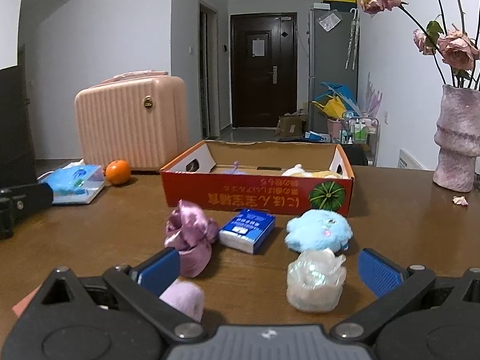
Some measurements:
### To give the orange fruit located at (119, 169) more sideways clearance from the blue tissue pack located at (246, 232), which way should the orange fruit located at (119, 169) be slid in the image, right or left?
left

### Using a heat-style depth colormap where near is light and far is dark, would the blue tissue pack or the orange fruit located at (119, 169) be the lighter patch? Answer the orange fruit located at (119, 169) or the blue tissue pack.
the blue tissue pack

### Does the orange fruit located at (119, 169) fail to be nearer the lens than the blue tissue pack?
yes

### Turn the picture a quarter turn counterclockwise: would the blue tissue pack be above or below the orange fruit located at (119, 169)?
above

